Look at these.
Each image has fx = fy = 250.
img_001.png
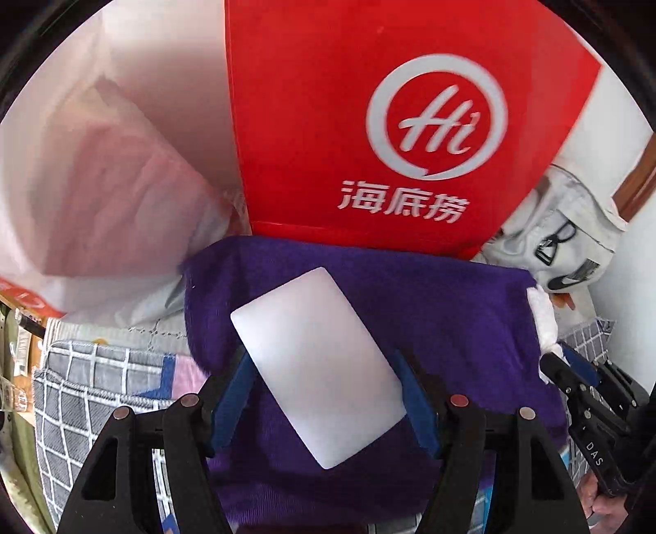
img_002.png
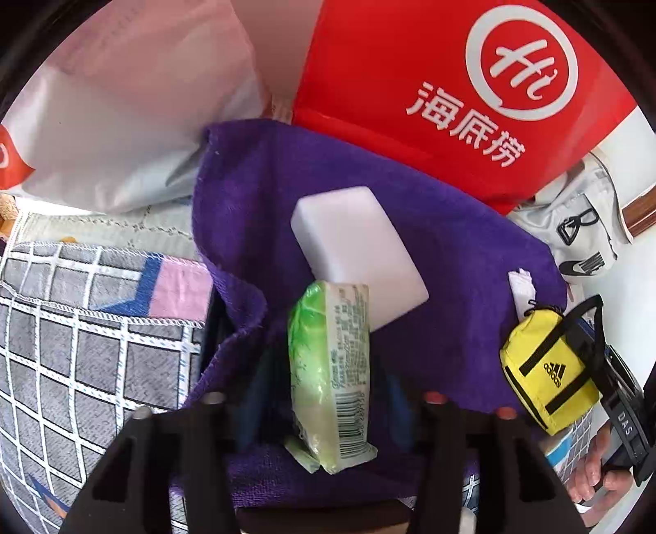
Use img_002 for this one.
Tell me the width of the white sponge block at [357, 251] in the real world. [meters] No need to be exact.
around 0.05 metres
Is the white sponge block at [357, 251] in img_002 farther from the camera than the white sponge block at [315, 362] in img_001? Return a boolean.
true
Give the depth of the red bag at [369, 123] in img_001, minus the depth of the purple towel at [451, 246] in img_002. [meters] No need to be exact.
-0.08 metres
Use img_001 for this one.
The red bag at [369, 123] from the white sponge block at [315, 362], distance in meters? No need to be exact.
around 0.12 metres
